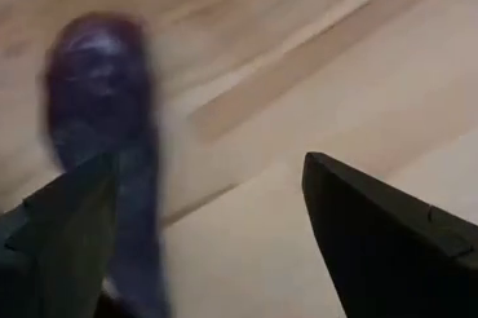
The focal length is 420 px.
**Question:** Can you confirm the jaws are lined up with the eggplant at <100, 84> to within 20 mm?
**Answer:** no

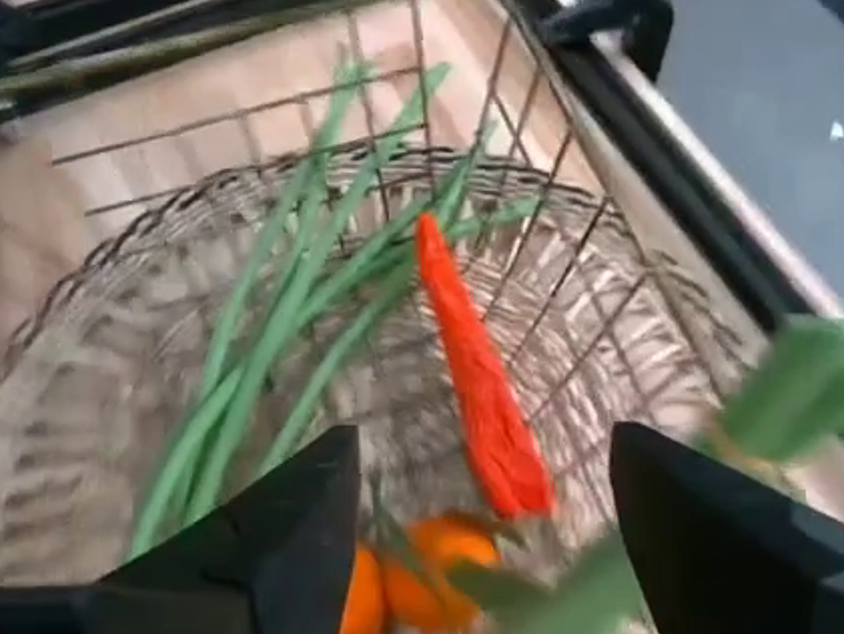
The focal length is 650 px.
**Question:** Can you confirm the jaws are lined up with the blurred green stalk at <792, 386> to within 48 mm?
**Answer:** no

